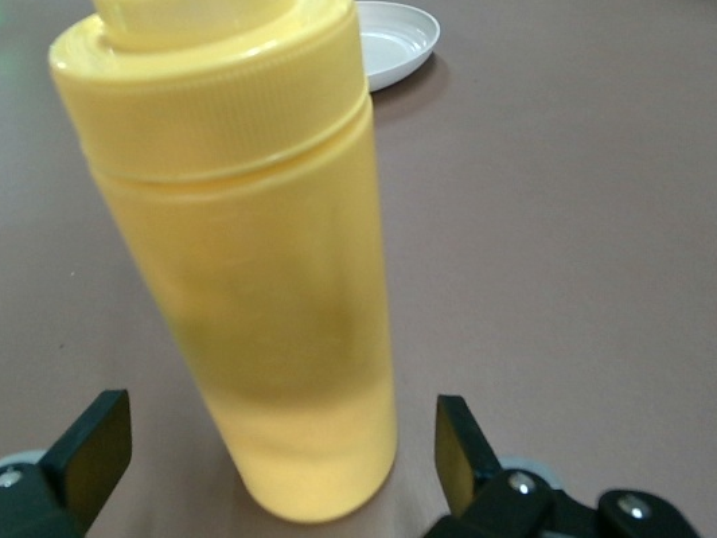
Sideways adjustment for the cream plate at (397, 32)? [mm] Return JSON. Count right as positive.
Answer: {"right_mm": 87}
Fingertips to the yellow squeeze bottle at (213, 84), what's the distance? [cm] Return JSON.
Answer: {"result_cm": 11.6}
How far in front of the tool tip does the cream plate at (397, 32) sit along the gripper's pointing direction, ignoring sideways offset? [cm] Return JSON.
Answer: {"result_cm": 36.4}
